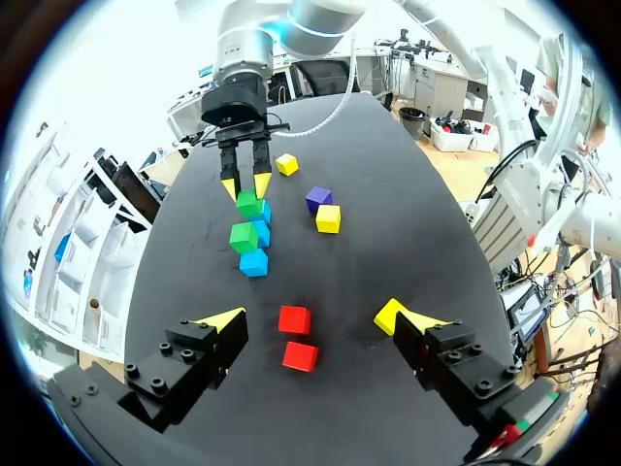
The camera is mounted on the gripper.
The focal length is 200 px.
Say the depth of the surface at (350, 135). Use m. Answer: 0.459 metres.
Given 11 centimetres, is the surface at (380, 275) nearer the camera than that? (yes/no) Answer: No.
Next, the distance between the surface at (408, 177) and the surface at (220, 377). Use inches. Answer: 15.7 inches.
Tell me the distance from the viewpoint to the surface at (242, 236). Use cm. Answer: 25.5 centimetres.
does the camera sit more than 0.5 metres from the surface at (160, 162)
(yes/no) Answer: Yes.
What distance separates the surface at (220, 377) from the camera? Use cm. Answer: 6.3 centimetres.
